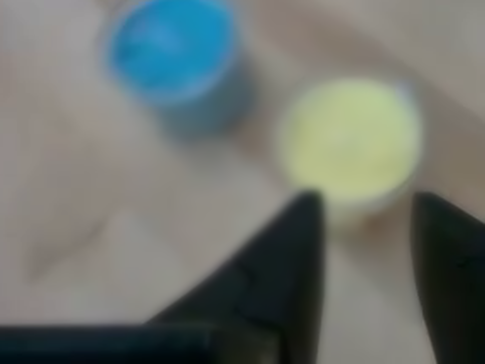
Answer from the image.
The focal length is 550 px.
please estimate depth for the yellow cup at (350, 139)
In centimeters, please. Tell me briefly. The camera is 18.3 centimeters from the yellow cup at (350, 139).
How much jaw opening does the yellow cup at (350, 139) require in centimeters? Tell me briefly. My estimate is 5.1 centimeters.
